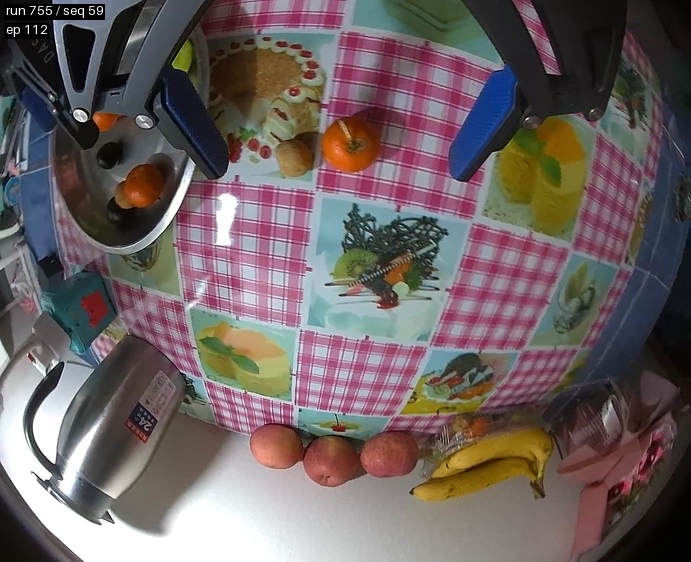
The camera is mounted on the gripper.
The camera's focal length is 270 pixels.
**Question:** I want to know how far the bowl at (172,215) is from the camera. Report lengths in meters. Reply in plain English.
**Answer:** The depth of the bowl at (172,215) is 0.165 metres.

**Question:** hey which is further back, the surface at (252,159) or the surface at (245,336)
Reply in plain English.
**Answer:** Between the surface at (252,159) and the surface at (245,336), the object deeper in the scene is the surface at (245,336).

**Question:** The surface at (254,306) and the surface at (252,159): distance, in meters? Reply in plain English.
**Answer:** The vector from the surface at (254,306) to the surface at (252,159) has a length of 0.128 metres.

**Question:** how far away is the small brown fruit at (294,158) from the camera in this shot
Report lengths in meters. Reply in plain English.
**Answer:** Relative to the camera, the small brown fruit at (294,158) sits at a depth of 0.159 metres.

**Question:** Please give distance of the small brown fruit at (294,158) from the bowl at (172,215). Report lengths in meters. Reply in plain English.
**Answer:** The distance separating the small brown fruit at (294,158) and the bowl at (172,215) is roughly 0.100 metres.

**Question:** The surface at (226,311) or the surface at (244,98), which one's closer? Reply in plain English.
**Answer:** Of the surface at (244,98) and the surface at (226,311), the one in front from the camera's view is the surface at (244,98).

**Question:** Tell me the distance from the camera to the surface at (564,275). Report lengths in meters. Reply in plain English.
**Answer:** The camera's distance to the surface at (564,275) comes out to 0.201 metres.

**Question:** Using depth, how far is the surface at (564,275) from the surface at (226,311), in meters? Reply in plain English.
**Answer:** The real-world distance between the surface at (564,275) and the surface at (226,311) is approximately 0.344 metres.

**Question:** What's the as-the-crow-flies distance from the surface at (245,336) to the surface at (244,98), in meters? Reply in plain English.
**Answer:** The vector from the surface at (245,336) to the surface at (244,98) has a length of 0.214 metres.

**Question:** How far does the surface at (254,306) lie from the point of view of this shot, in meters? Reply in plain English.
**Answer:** Along the camera's viewing axis, the surface at (254,306) is 0.230 metres out.

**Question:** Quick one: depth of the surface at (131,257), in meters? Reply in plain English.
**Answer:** The surface at (131,257) is at a depth of 0.219 metres.

